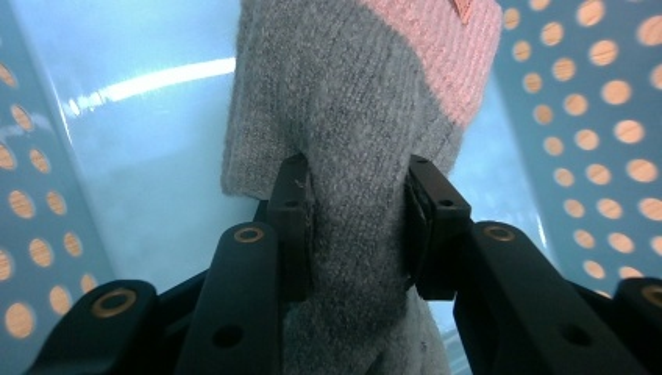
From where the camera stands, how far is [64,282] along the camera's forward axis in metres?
0.11

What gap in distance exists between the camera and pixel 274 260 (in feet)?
0.22

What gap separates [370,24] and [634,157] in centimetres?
11.1

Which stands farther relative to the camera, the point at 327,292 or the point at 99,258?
the point at 99,258

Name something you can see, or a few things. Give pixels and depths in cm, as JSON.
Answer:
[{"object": "sock", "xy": [352, 117], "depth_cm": 8.9}]

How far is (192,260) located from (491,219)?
0.467ft

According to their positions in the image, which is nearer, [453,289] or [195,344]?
[195,344]

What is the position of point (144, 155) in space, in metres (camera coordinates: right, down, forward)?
(-0.077, -0.013, 0.139)

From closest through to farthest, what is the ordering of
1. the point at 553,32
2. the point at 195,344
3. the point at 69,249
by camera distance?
1. the point at 195,344
2. the point at 69,249
3. the point at 553,32

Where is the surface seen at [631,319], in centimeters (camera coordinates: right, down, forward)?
(5.3, 2.3, 5.9)

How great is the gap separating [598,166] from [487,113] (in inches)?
2.11

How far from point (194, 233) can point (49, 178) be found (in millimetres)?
53

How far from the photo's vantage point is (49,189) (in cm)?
11.4

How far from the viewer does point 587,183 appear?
0.14m

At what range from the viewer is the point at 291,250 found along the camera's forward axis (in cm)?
7.8

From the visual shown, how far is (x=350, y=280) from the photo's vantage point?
0.289ft

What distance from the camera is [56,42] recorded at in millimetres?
134

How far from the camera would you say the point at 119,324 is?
54mm
